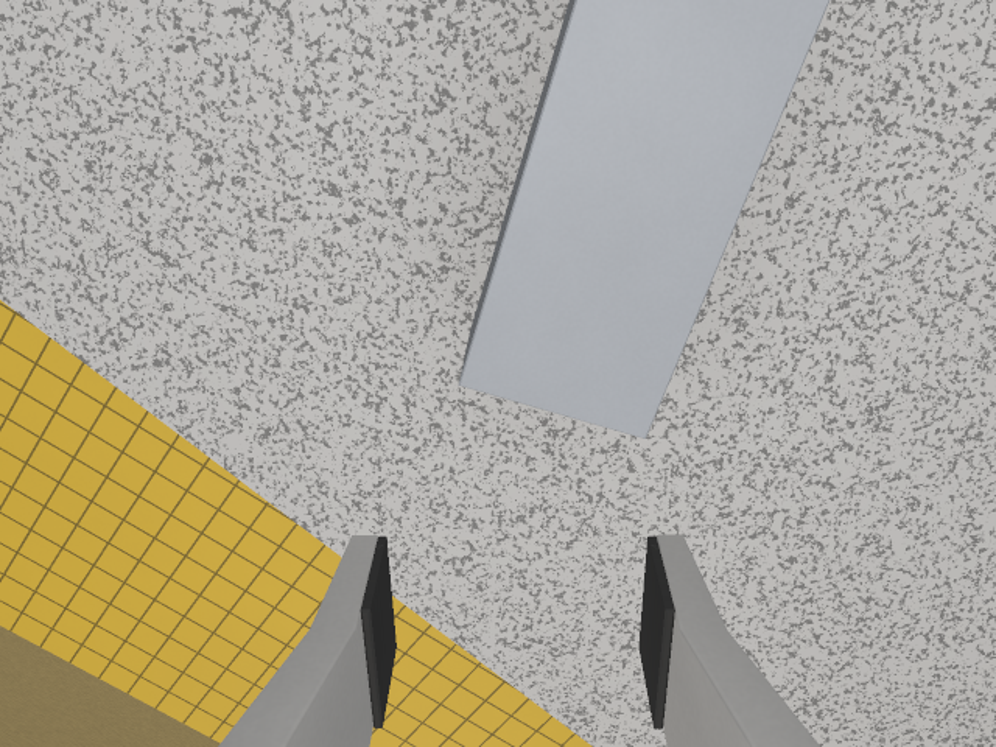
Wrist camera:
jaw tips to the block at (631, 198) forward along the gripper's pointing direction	5.2cm
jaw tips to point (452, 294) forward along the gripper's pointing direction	8.6cm
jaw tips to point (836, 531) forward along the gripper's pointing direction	8.1cm
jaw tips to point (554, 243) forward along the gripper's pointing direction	5.2cm
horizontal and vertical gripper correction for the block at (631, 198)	2.1cm right, 4.9cm up
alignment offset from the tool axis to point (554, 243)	0.7cm right, 4.0cm up
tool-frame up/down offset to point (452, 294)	1.7cm up
